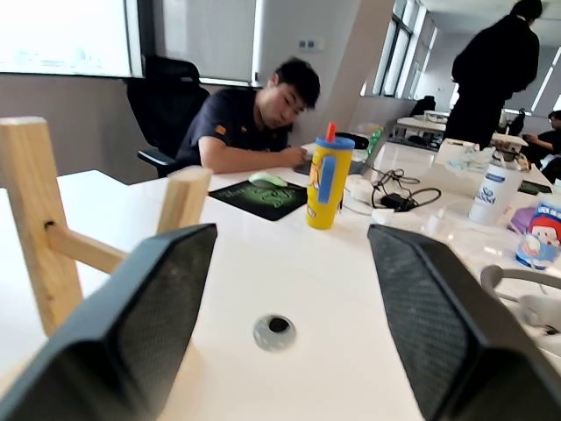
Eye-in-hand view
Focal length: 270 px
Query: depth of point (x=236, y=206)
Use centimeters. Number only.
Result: 68.4
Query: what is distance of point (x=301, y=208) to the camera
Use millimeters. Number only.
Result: 723
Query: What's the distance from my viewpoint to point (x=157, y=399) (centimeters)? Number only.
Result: 6.7
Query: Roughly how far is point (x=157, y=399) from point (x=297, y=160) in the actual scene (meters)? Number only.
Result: 1.041
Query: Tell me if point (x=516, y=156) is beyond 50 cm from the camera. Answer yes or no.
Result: Yes.
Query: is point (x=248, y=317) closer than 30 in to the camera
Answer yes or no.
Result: Yes.
